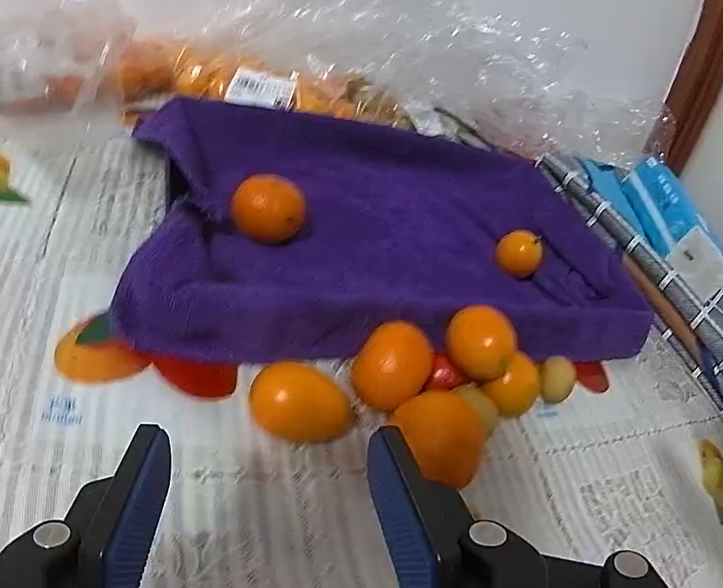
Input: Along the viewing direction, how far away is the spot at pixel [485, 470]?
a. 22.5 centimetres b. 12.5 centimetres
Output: a
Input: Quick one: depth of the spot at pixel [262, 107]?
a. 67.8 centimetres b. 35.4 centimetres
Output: b
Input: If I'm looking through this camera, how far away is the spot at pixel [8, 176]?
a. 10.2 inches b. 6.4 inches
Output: a
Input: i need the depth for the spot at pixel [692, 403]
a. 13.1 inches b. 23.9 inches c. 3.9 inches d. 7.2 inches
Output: a
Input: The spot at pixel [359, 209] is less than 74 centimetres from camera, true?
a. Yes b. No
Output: a
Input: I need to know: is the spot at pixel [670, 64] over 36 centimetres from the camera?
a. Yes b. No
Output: a
